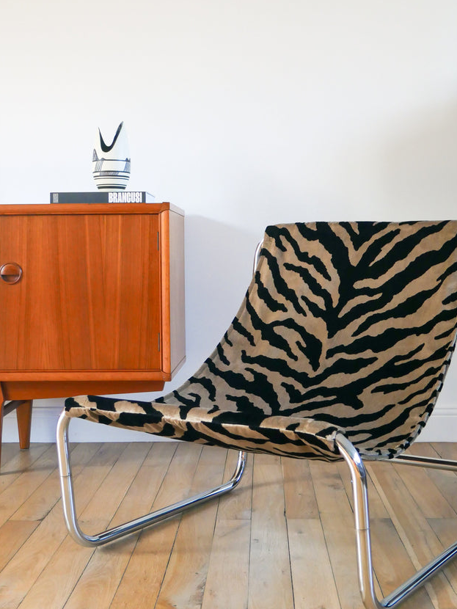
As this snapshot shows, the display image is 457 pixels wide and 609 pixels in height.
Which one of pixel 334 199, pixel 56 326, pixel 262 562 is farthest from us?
pixel 334 199

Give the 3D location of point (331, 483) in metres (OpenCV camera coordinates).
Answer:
(0.29, 0.51, 1.98)

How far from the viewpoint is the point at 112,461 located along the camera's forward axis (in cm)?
224

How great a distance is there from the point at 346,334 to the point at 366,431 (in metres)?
0.36

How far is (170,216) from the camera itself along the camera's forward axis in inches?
79.2

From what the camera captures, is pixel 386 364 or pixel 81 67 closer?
pixel 386 364

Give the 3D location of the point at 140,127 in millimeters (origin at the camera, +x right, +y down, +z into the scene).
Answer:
(-308, -619, 2378)

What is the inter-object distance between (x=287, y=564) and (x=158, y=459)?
84 cm

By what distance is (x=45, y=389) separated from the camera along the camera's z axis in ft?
6.84

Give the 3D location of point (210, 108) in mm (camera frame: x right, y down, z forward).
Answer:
(-64, -683, 2356)

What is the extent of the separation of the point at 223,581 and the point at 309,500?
1.63ft

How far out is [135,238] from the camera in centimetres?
197

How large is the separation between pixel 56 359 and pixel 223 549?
2.55ft

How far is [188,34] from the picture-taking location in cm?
234

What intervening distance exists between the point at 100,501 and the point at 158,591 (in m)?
0.55

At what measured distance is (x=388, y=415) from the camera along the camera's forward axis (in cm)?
142

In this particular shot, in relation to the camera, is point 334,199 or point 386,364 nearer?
point 386,364

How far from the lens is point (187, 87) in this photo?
2351 millimetres

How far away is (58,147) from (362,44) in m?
1.12

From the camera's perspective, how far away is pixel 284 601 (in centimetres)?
133

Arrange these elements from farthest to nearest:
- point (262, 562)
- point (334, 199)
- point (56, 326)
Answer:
point (334, 199) → point (56, 326) → point (262, 562)

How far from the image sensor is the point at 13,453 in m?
2.34

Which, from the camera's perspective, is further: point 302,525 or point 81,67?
point 81,67
